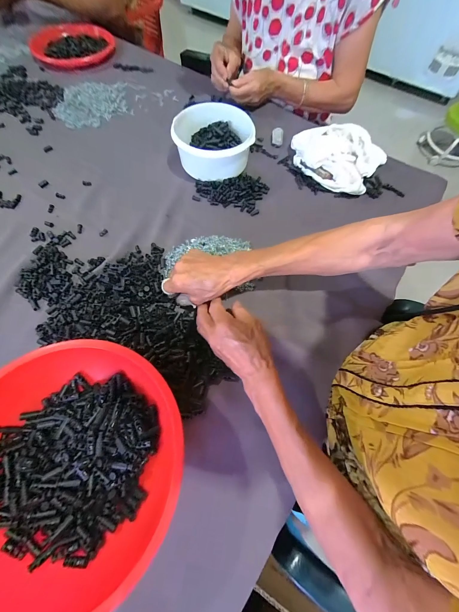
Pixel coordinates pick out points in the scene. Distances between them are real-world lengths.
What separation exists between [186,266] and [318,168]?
1.273 ft

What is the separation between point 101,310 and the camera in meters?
0.371

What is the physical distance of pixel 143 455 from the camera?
28.5cm

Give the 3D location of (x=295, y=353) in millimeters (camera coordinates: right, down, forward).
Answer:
(104, 74, 369)

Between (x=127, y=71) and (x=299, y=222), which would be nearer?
(x=299, y=222)

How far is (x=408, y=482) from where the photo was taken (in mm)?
193

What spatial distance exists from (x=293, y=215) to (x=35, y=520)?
0.601m

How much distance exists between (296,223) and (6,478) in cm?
59.3

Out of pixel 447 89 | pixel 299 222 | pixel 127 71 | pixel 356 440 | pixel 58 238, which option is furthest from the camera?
pixel 447 89

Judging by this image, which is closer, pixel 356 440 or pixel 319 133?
pixel 356 440

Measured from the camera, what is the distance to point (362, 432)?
0.893ft

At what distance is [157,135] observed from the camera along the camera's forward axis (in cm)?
55.9

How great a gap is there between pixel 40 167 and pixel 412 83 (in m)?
2.273

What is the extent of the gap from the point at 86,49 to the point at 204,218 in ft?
2.483

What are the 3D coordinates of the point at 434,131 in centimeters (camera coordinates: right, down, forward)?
(120.6, -102.4, 138.3)

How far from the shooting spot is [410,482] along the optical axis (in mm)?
192

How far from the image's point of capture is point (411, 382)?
10.15 inches

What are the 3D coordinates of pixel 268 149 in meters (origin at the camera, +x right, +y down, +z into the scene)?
(0.093, -0.374, 0.563)

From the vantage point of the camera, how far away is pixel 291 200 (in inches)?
19.94

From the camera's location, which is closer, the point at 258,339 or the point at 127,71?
the point at 258,339

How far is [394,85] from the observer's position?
1.593 meters

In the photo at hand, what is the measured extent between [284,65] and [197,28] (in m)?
2.134

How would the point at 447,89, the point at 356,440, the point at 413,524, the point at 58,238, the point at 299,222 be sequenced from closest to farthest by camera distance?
1. the point at 413,524
2. the point at 356,440
3. the point at 58,238
4. the point at 299,222
5. the point at 447,89
